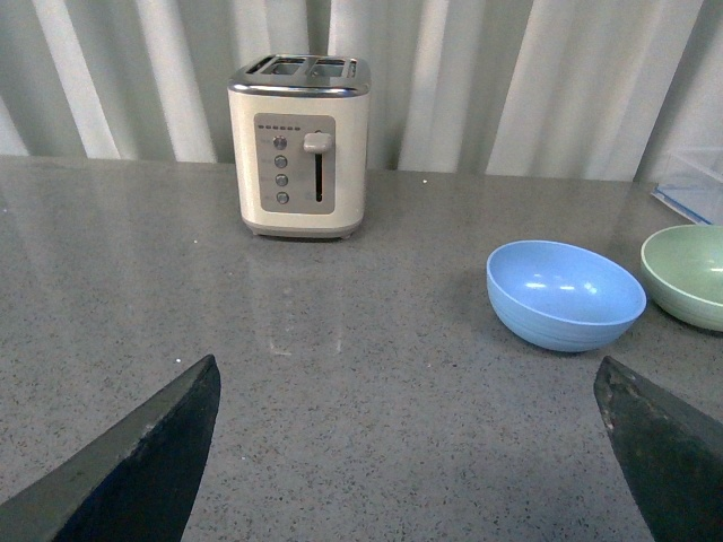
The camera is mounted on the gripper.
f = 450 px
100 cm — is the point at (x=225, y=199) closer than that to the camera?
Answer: yes
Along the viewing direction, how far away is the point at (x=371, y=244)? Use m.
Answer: Roughly 0.552 m.
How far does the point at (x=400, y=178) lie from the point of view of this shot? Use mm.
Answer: Approximately 757 mm.
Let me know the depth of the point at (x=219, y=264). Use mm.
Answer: 501 mm or so.
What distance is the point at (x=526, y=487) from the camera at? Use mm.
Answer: About 283 mm.
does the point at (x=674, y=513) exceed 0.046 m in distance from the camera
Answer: yes
